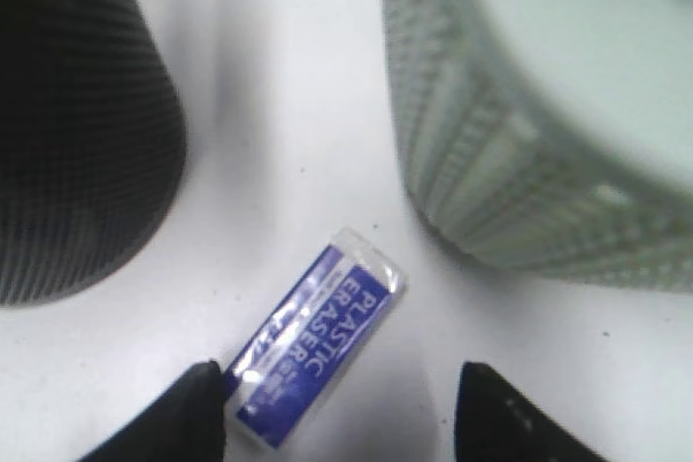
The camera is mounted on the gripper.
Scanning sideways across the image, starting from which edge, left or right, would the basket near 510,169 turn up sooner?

right

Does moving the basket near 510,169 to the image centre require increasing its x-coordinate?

no

